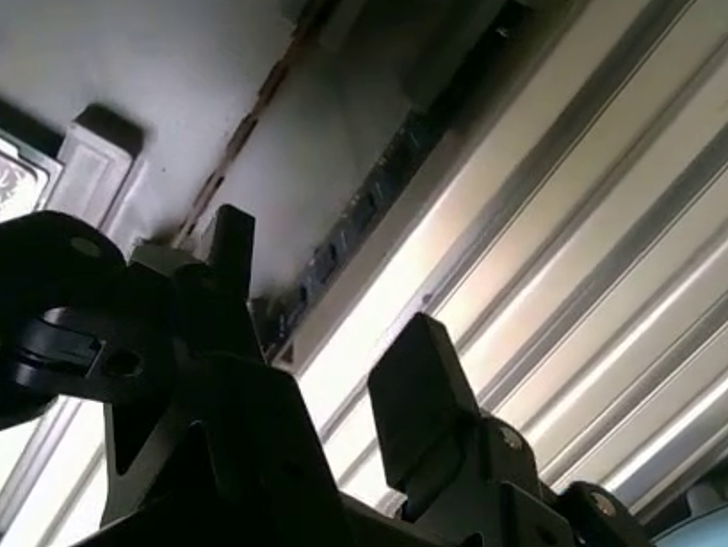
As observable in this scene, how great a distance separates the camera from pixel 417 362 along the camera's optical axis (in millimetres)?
138

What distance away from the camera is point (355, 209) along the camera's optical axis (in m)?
0.194

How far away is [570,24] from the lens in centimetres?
18.7

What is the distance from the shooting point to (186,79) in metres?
0.180

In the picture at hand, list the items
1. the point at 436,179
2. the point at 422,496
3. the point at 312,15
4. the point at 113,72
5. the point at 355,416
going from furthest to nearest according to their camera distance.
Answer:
the point at 355,416
the point at 436,179
the point at 113,72
the point at 312,15
the point at 422,496

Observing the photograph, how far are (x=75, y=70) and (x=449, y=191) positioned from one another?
105 mm

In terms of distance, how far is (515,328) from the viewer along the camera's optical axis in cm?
22.6

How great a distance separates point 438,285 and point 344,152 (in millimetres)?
52

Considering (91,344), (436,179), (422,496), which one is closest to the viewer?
(91,344)

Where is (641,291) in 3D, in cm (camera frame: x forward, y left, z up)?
(22.2, -8.4, -0.6)

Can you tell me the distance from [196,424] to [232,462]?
1.0 cm

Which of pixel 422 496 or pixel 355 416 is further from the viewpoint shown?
pixel 355 416

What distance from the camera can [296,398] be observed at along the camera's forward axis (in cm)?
9.3

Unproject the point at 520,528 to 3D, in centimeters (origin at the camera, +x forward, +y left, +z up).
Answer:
(9.0, -2.0, -3.2)

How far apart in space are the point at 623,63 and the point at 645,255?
5.8 centimetres

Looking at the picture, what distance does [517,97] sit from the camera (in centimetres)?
19.4

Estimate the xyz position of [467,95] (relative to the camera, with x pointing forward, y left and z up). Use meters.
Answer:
(0.164, -0.023, 0.040)

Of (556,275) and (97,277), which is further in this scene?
(556,275)

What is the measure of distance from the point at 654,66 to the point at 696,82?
0.50 inches

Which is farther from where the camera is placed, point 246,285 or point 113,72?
point 113,72

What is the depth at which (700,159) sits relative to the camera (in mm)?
205

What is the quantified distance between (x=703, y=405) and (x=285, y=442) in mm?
203

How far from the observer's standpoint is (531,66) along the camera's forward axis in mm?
191
